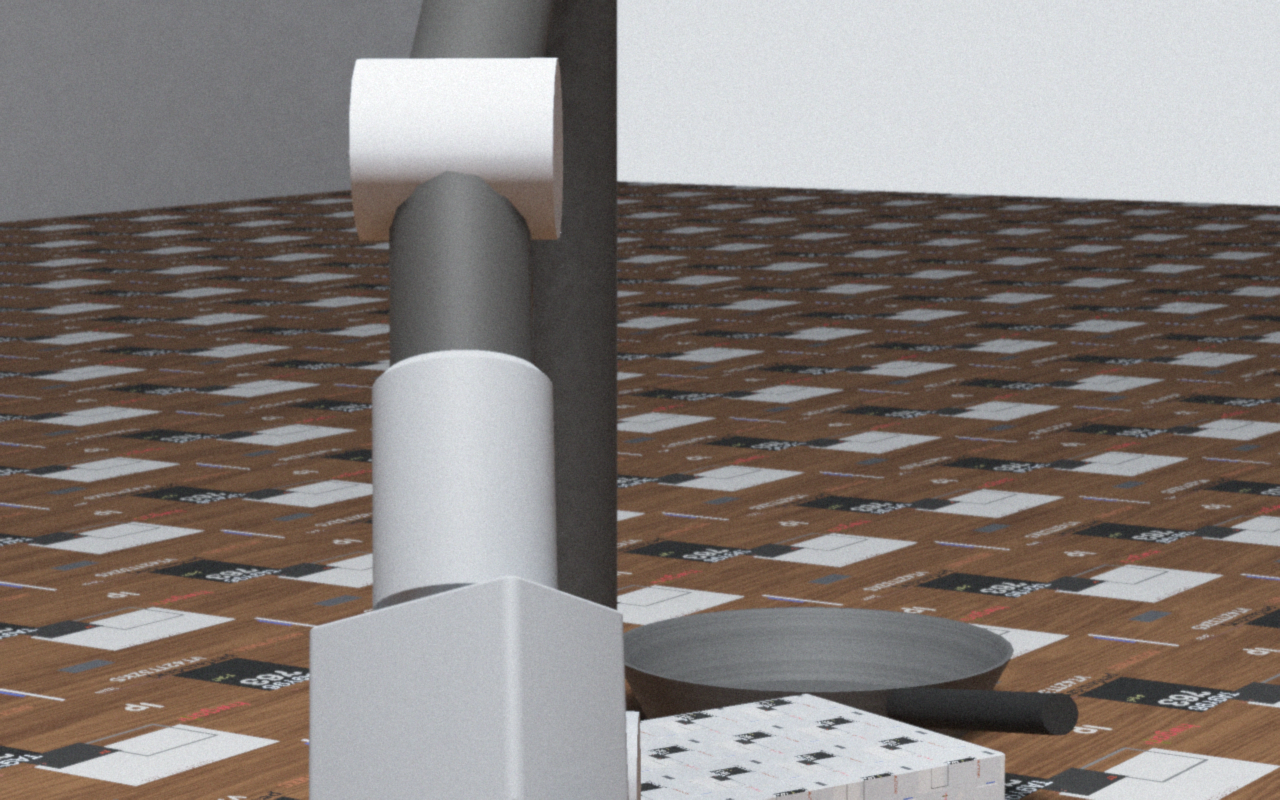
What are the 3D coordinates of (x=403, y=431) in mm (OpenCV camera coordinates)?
(-63, 8, 846)

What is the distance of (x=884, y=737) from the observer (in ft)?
5.238

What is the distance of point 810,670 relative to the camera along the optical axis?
1.981 metres

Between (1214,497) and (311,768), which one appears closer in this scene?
(311,768)

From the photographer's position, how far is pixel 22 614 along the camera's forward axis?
2.219 m

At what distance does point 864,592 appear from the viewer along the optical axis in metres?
2.280

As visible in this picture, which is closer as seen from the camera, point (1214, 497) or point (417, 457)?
point (417, 457)

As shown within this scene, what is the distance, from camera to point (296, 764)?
1790 mm

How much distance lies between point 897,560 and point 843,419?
0.774m

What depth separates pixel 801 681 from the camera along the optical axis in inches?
77.74

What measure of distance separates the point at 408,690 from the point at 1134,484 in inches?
78.58

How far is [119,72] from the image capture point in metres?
6.070

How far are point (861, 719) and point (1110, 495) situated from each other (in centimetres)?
110.4

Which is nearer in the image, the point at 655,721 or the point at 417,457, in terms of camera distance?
the point at 417,457

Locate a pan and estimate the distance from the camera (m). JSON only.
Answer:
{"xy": [837, 665], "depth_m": 1.980}

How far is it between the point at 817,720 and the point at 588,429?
491 millimetres

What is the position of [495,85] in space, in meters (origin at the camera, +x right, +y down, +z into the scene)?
(-0.040, -0.087, 0.877)

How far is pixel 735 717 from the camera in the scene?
1.642 meters
